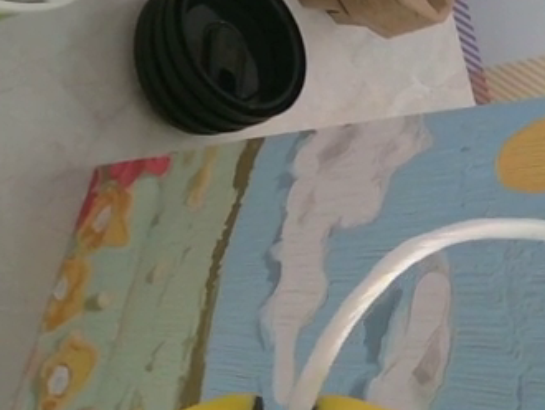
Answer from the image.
Input: In this picture, how far from the camera is the point at (255, 324)? No need to be exact. Spell it out.
Output: twenty centimetres
Input: Please tell me whether the point at (413, 138) or the point at (194, 40) is farther from the camera.
Output: the point at (194, 40)
Input: For this image, determine the depth of the point at (365, 190). No need to be exact. Spell it out.
Output: twenty centimetres
Input: Report the point-to-point distance between the point at (255, 324) and the point at (413, 138). No need to be exact. Spell it out.
Output: eight centimetres
Input: Tell me the distance from the viewpoint to the point at (540, 134). No need to be exact. Spell it out.
Output: seventeen centimetres
Input: What's the depth to the point at (345, 14)? No need to be exact. Spell it out.
Output: forty-five centimetres
Input: Guess how far the point at (466, 326) is from the lens. No need to be exact. Spell it out.
Output: sixteen centimetres
